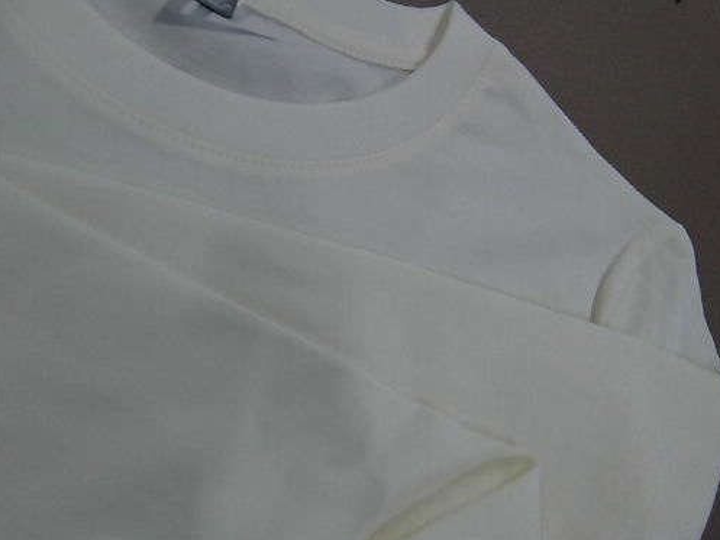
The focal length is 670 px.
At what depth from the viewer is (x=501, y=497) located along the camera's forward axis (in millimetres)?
228

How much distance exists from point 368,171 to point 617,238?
0.117m

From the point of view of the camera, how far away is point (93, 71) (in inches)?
7.83

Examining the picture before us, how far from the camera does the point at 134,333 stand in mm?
185

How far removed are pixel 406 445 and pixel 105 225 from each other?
114 millimetres

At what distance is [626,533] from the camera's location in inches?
9.88

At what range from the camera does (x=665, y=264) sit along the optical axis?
0.291 meters

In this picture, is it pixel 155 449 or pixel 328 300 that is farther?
pixel 328 300

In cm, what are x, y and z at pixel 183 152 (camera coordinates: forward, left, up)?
(20.6, 5.5, 3.6)

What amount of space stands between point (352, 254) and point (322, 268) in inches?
0.51

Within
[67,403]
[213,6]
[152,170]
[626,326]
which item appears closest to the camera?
[67,403]

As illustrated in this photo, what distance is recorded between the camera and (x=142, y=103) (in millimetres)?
204

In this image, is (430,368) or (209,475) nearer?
(209,475)

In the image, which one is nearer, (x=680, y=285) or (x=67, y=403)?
(x=67, y=403)

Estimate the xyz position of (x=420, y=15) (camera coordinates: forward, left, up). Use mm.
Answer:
(263, -24, 100)

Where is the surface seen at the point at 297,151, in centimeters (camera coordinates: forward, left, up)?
(22.4, 2.1, 4.0)

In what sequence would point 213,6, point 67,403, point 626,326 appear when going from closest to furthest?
1. point 67,403
2. point 213,6
3. point 626,326

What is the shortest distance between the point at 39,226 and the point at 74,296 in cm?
2.1

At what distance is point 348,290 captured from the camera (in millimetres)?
221

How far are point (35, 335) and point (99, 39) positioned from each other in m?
0.092

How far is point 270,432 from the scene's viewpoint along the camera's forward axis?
7.70 inches

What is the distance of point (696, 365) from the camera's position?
28.9 centimetres

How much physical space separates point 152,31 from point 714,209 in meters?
0.262
